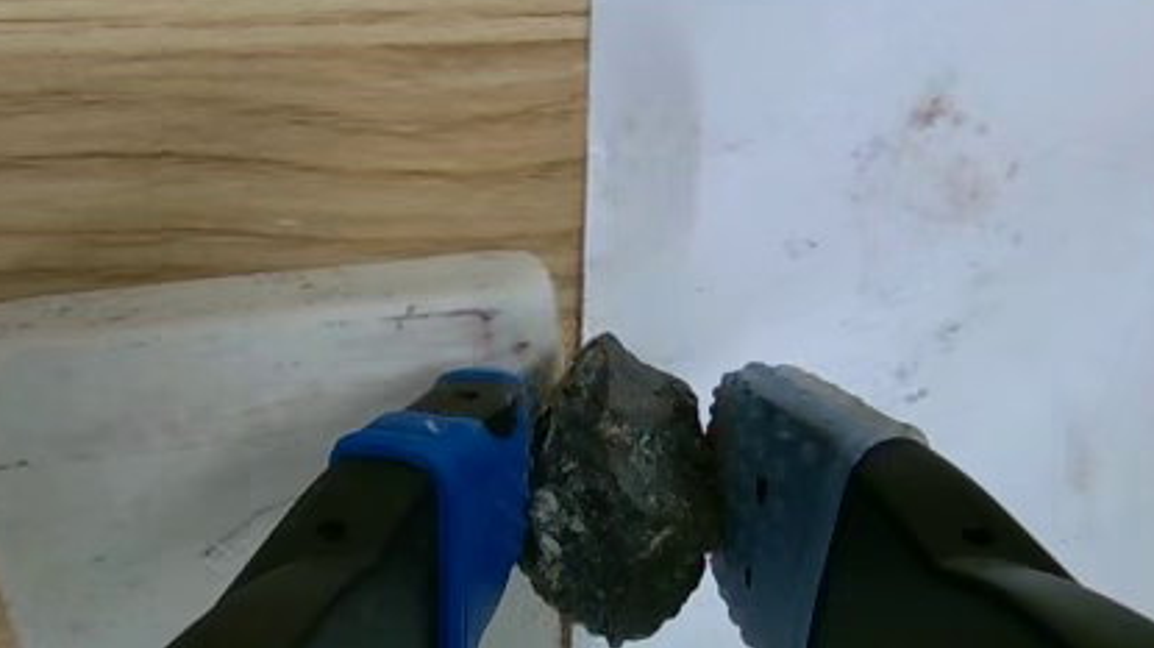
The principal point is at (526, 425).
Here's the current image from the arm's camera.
<question>Tell me the x, y and z of the dark mineral as seen from the camera, in mm, with x right, y down, z forward.</question>
<answer>(11, 11, 129)</answer>
